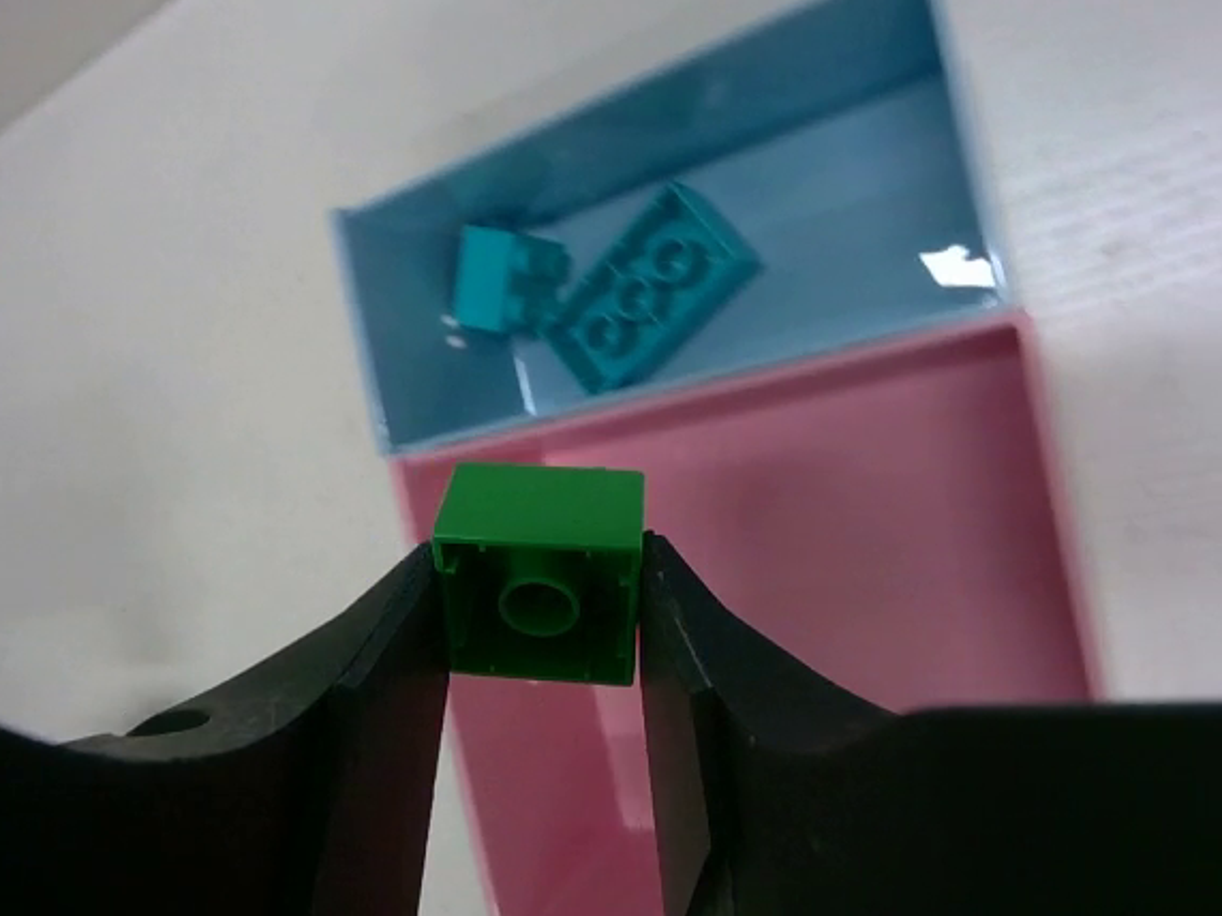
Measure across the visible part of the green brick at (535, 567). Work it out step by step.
Physical span ≈ 3.6 cm
Edges: (530, 677), (541, 467)
Span in pixels = √((541 − 530)² + (677 − 467)²) = 210 px
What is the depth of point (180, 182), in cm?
39.0
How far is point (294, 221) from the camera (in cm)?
35.7
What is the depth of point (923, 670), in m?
0.24
